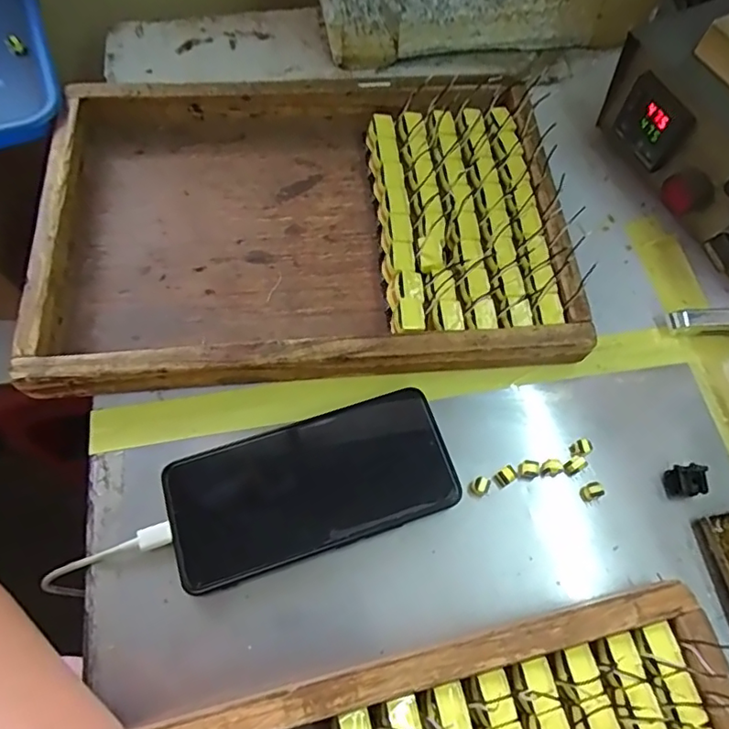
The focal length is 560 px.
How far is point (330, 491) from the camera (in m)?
0.322
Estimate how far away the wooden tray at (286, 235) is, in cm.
39.2
